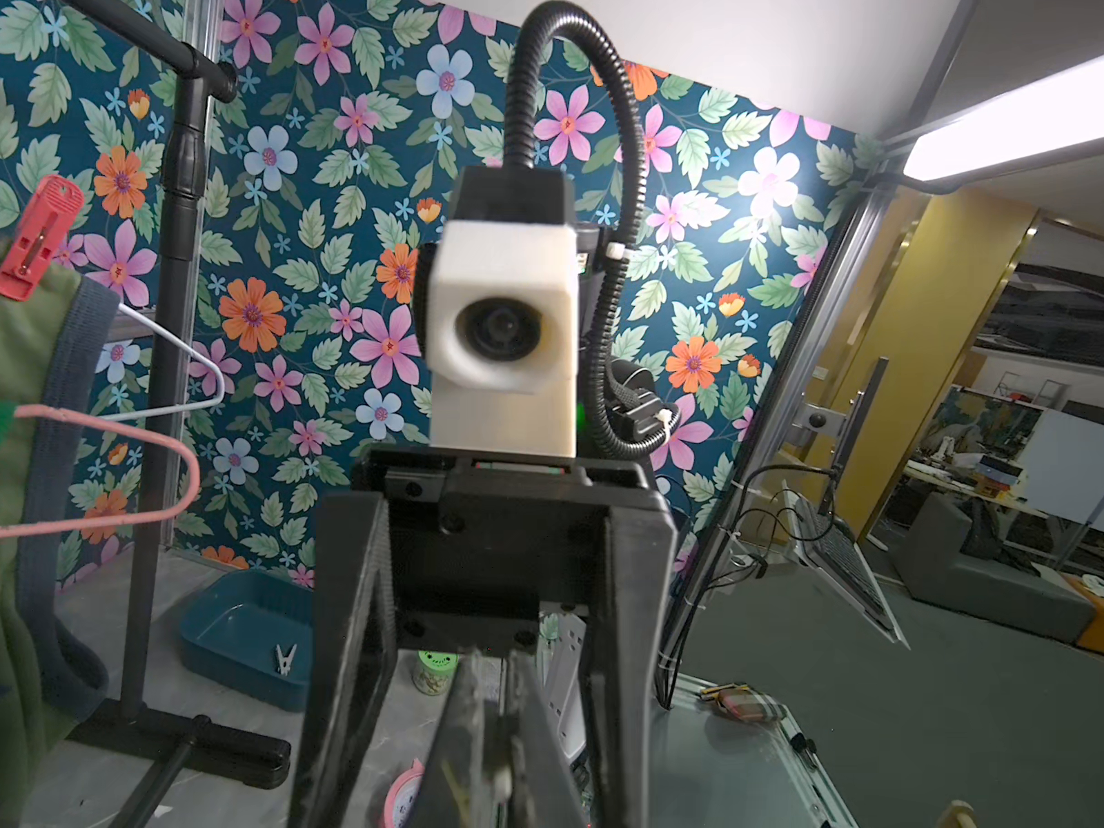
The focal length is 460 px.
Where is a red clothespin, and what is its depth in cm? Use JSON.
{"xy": [54, 208], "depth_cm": 20.9}
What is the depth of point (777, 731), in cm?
89.8
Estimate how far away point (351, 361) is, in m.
0.825
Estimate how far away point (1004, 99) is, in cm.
47.7
